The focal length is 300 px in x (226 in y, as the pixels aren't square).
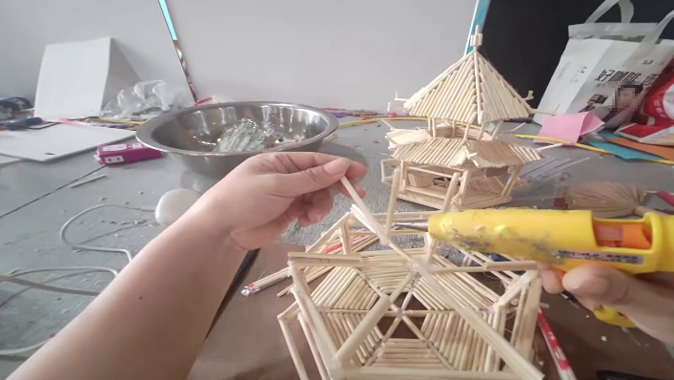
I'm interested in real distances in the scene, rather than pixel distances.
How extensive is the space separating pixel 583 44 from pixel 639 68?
141 millimetres

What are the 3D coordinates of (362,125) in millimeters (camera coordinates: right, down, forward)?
(72, -236, 834)

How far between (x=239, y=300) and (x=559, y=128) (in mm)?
796

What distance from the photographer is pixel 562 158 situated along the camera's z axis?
0.609 m

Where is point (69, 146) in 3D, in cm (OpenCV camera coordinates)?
(-55.8, -12.1, 68.4)

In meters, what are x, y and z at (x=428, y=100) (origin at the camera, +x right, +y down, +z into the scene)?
(0.116, -0.150, 0.376)

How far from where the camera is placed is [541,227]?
0.122m

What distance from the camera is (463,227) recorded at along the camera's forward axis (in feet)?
0.467

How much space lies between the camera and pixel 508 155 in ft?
1.254

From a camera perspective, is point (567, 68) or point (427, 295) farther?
point (567, 68)

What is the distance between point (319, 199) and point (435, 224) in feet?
0.308

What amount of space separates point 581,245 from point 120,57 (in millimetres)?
1172

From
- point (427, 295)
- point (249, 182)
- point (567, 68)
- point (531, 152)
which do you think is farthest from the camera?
point (567, 68)

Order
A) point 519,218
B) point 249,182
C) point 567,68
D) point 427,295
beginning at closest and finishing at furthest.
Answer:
point 519,218 < point 249,182 < point 427,295 < point 567,68

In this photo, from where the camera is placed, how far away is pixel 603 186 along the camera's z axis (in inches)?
18.32

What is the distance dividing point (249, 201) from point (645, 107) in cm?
99.1

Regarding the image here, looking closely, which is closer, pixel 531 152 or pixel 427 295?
pixel 427 295

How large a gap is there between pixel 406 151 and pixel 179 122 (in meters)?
0.402

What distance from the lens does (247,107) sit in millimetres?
618

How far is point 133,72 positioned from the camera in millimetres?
922

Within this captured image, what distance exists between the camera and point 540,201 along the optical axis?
46.0 centimetres

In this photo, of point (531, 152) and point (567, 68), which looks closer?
point (531, 152)

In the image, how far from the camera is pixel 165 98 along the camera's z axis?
836 millimetres
